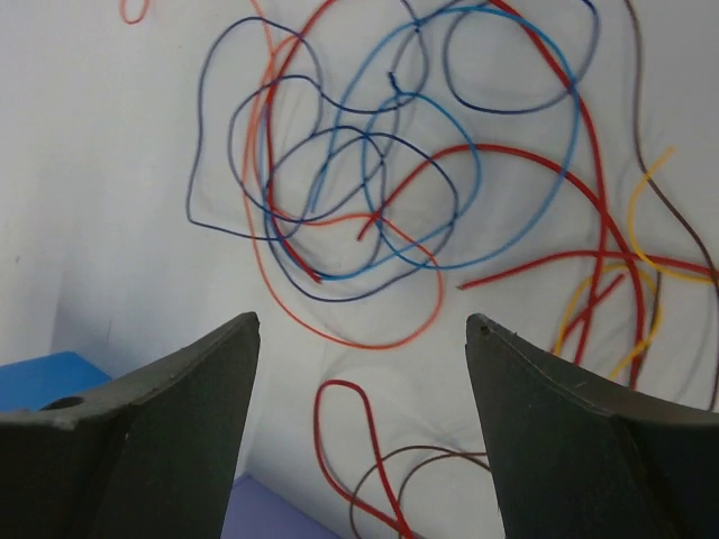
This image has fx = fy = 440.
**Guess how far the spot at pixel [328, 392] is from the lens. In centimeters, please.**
28.2

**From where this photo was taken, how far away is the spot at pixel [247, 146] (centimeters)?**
29.2

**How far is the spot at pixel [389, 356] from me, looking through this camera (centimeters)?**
26.2

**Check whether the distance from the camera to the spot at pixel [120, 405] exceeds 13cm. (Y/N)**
N

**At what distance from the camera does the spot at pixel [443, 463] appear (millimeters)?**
253

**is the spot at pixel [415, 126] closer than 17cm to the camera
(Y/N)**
N

